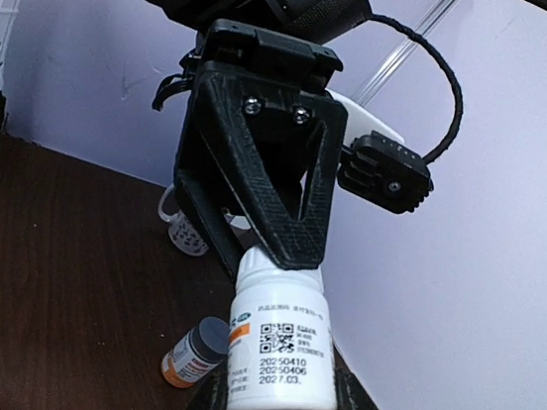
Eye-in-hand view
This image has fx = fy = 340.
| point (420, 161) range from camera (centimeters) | 18.3 |
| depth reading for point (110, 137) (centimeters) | 64.8 |
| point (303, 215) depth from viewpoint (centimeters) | 11.4 |
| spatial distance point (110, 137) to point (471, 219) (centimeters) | 76.7 |
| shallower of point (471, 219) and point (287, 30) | point (287, 30) |
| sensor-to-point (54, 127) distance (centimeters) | 57.1 |
